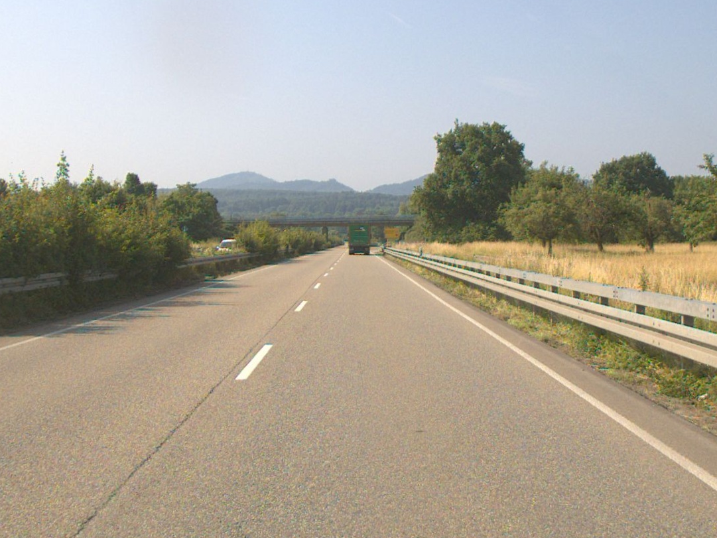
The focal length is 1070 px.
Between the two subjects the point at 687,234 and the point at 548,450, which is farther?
the point at 687,234

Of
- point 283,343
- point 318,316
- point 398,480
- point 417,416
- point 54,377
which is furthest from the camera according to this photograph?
point 318,316

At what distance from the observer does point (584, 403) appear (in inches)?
409

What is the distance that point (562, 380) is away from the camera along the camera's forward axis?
475 inches

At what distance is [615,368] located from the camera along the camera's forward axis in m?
13.8

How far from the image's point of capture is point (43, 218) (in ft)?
79.2

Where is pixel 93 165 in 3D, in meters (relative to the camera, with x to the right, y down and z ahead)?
(-6.86, -2.55, 27.84)

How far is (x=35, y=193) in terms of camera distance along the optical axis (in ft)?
72.9

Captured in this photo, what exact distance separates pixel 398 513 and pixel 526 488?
3.43 ft

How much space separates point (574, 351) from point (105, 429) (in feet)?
28.6

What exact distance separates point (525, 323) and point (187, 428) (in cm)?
1247

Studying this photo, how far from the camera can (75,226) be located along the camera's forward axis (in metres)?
25.9

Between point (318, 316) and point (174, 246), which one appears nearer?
point (318, 316)

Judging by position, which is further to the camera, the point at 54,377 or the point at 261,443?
the point at 54,377

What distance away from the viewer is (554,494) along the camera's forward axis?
668 centimetres

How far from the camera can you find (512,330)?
18980 mm

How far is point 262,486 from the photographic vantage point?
6.83 m

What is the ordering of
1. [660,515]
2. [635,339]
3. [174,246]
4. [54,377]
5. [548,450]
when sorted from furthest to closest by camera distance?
[174,246] > [635,339] > [54,377] > [548,450] > [660,515]

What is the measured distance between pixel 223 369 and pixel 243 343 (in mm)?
3176

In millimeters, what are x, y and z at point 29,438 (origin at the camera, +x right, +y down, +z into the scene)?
(-2513, 1235, 8272)

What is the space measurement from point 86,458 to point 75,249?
1838 cm

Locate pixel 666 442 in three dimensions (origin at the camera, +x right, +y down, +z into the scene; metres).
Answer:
(2.42, 1.29, 8.37)

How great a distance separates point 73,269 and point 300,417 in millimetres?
17256
